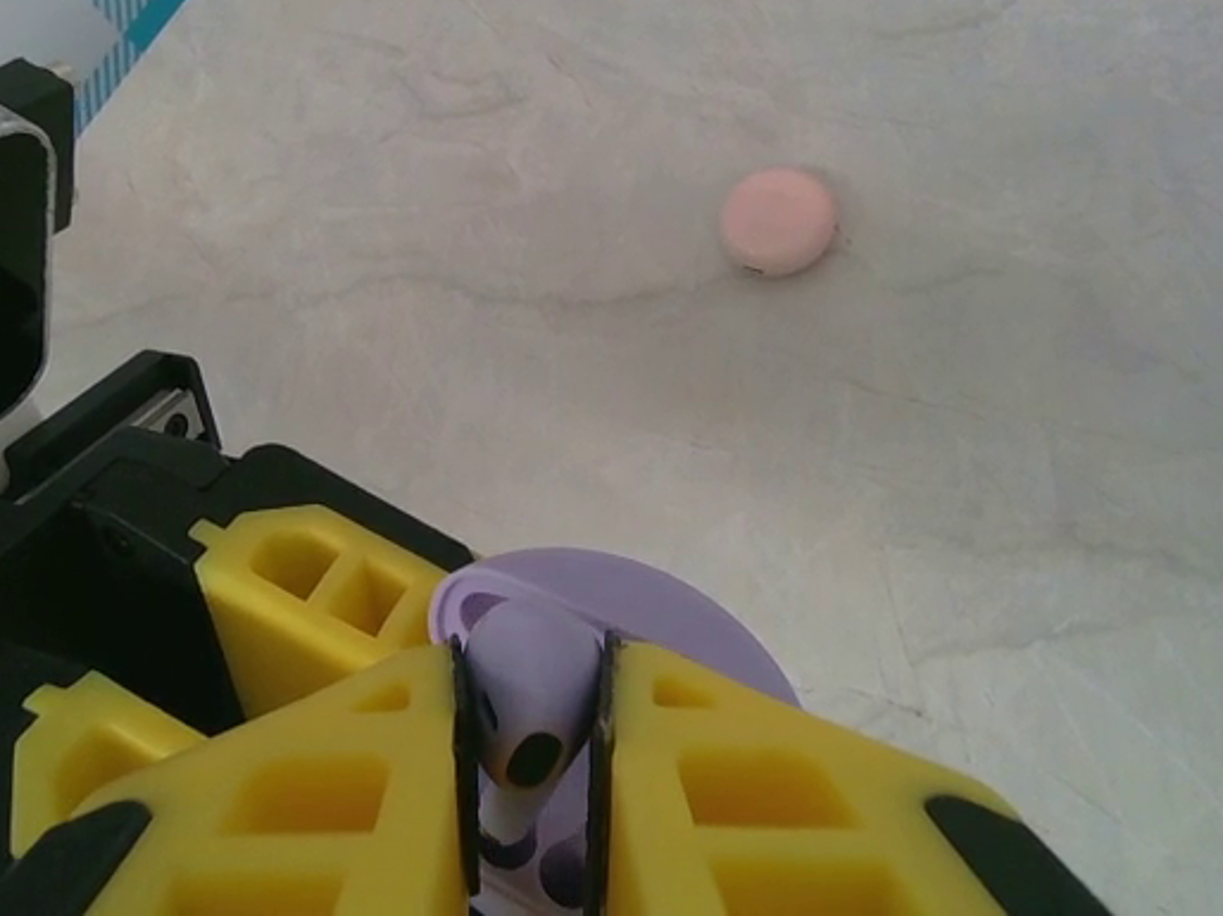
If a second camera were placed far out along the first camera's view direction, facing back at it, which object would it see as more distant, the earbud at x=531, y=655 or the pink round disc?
The earbud.
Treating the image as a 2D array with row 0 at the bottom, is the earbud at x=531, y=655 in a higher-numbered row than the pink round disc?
No.
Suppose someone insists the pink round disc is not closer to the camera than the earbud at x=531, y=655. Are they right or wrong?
Right.
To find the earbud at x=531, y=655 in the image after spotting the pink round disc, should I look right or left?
Left.
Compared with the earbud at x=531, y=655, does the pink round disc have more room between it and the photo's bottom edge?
Yes.
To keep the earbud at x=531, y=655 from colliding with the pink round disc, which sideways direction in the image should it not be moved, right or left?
Right.
